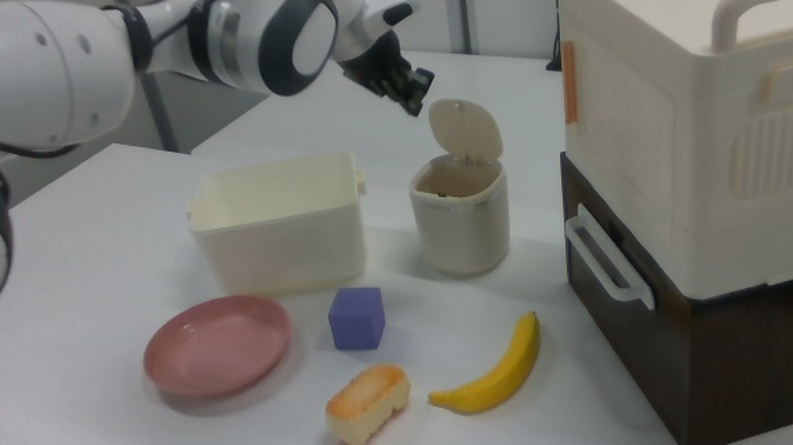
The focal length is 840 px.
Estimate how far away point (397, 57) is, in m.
0.962
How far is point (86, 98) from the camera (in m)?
0.605
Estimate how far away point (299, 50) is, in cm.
79.4
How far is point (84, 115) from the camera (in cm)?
61.1
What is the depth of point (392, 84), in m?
1.000
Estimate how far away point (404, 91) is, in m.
1.030
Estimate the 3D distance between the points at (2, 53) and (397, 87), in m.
0.519
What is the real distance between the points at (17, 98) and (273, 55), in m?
0.264
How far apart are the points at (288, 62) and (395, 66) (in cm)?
19.9
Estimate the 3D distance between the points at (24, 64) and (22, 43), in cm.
1.5
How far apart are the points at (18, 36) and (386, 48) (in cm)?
44.1
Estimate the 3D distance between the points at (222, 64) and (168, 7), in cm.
8.1
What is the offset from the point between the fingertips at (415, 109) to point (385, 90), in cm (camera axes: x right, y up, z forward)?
-3.6, 1.4, -6.0
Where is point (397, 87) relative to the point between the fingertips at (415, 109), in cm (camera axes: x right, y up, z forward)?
-1.9, 1.5, -7.7
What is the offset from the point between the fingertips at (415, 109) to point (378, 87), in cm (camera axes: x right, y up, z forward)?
-4.3, 1.7, -6.8
